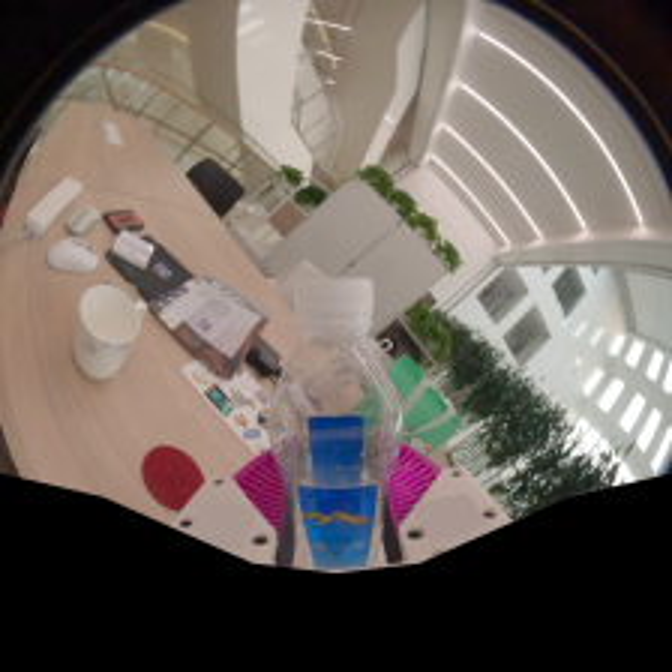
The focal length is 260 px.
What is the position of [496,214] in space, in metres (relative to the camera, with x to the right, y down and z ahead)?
(4.278, -3.234, 5.535)

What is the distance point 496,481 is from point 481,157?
20.152 feet

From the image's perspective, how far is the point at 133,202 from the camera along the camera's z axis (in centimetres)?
49.4

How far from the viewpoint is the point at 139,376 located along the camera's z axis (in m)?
0.29

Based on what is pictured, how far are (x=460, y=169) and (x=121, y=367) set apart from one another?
7.42 metres

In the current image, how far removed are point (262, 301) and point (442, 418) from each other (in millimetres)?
646

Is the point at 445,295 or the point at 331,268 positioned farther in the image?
the point at 445,295

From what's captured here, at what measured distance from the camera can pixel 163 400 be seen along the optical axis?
30.6 centimetres

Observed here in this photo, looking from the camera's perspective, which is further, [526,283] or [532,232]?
[526,283]

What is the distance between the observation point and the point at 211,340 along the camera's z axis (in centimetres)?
46.5

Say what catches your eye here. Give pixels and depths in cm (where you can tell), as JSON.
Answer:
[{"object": "dark box", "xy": [160, 271], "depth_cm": 45.6}, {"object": "table", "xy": [226, 259], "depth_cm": 80.9}, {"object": "clear plastic water bottle", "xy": [334, 421]}, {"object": "white cup", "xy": [106, 331]}, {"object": "pink round dish", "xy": [172, 478], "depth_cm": 23.5}]

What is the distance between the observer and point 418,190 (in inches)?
246.29

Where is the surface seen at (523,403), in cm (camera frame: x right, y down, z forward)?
(227.5, 84.5, 252.1)

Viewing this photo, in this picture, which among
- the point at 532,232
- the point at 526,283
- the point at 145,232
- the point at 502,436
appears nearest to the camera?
the point at 145,232

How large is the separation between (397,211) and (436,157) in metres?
4.90

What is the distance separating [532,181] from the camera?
11.120 ft

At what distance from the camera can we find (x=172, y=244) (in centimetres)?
57.2

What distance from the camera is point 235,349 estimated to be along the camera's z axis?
0.49 meters
